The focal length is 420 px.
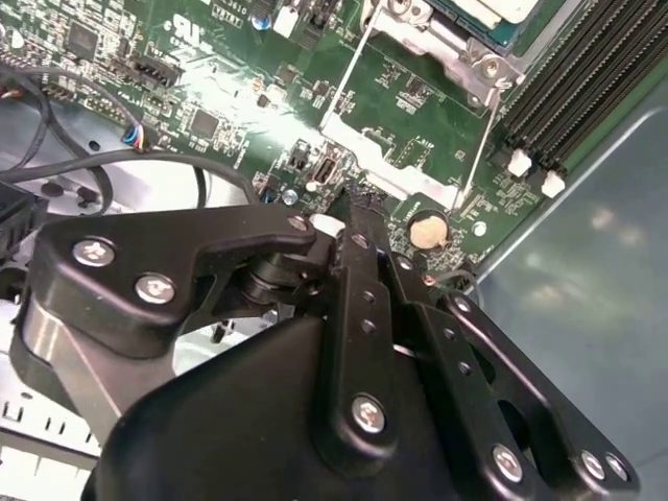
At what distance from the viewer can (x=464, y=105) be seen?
18.3 centimetres

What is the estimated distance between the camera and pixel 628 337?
0.831 feet

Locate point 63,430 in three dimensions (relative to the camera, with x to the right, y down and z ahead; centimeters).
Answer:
(-12.6, 8.5, 19.2)

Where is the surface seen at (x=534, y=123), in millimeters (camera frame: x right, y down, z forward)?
(90, -56, 183)

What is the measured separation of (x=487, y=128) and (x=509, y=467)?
0.512 feet

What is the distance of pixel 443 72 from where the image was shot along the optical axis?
17.6 cm

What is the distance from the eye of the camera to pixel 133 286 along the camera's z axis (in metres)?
0.068

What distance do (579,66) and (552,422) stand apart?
150mm

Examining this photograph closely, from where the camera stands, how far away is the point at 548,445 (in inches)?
3.46

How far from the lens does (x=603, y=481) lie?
3.09 inches

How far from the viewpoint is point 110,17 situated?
169mm

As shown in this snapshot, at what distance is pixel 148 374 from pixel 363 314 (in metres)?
0.042

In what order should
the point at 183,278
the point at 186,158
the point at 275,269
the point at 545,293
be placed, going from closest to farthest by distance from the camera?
the point at 183,278 → the point at 275,269 → the point at 186,158 → the point at 545,293

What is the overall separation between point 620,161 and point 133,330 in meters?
0.202

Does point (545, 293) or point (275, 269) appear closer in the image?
point (275, 269)

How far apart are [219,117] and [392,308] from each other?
129mm

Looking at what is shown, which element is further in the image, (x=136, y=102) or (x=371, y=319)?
(x=136, y=102)

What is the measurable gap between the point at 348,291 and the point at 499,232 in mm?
154

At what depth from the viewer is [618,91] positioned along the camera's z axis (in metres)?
0.175

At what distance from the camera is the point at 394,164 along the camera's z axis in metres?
0.200

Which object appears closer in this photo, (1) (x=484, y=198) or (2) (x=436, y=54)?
(2) (x=436, y=54)

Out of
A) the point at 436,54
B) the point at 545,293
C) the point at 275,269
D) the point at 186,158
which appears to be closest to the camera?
the point at 275,269

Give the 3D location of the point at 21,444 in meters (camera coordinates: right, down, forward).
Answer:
(-0.151, 0.095, 0.199)
